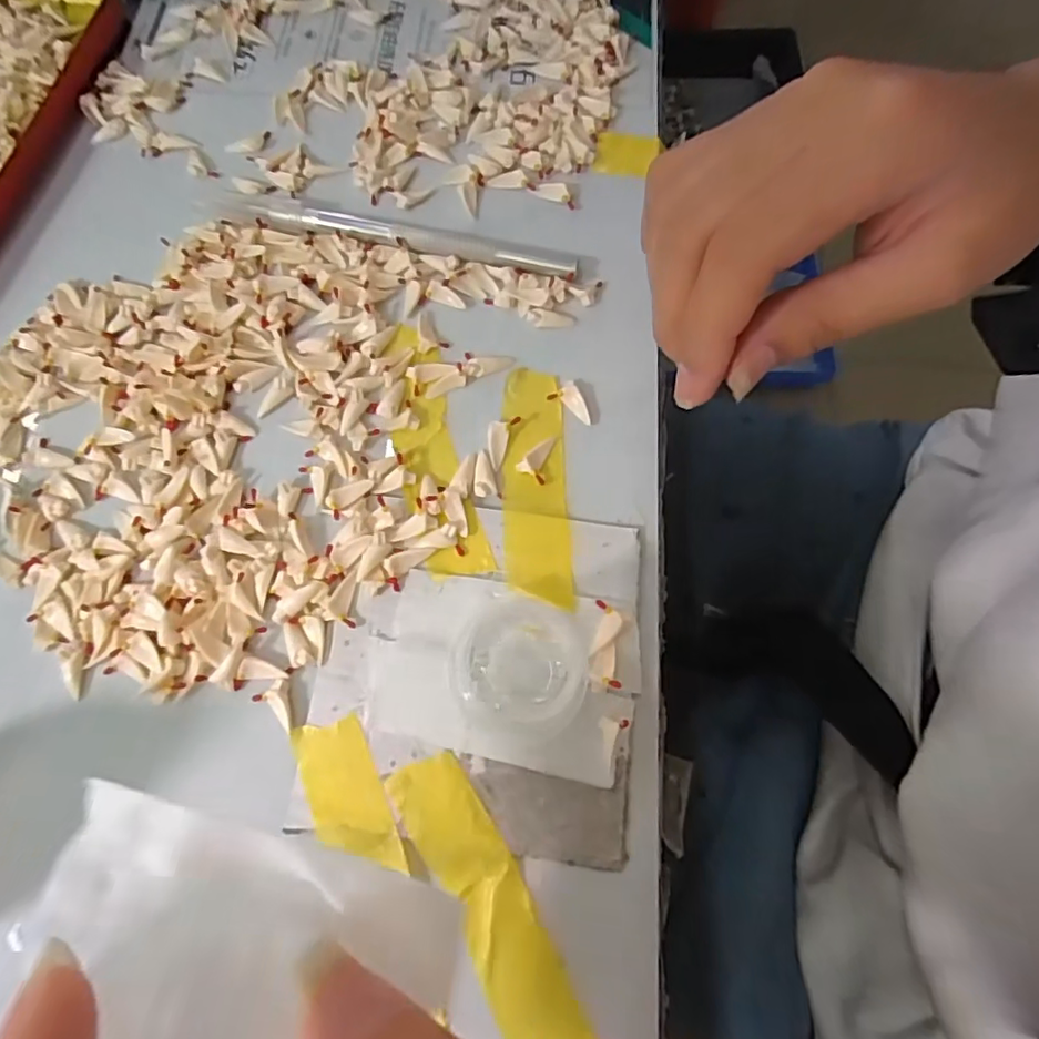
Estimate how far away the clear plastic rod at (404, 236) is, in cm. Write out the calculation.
Edge pixels: (220, 205), (581, 267)
Real size ≈ 13.5 cm
Size in pixels = √((581 − 220)² + (267 − 205)²) = 366 px
Focal length ≈ 640 px
Distance from the camera = focal length × real size ÷ size in pixels = 640 × 13.5 ÷ 366 = 23.6 cm
